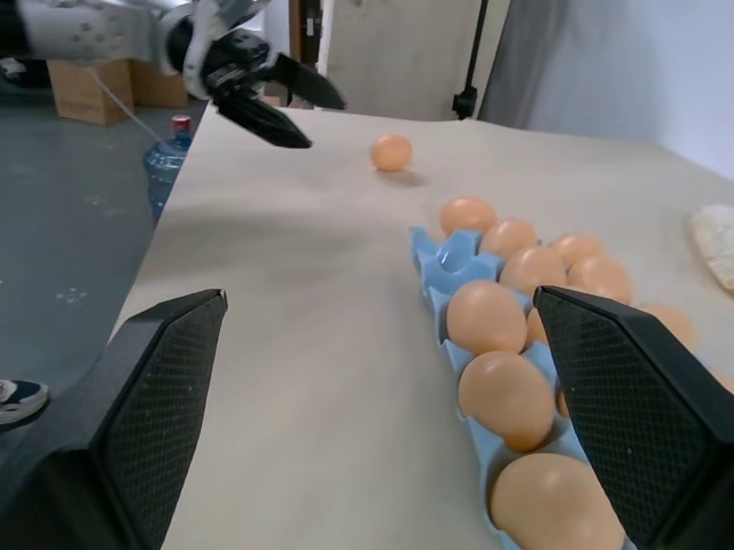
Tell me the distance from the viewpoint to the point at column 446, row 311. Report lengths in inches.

10.2 inches

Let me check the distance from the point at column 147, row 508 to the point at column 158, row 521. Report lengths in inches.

0.2 inches

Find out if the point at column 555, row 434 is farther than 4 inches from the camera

yes

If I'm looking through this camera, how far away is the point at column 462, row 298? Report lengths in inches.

9.8 inches

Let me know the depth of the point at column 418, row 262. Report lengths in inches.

13.1 inches

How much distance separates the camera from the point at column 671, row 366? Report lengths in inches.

2.6 inches

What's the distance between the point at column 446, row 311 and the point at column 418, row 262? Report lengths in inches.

3.2 inches

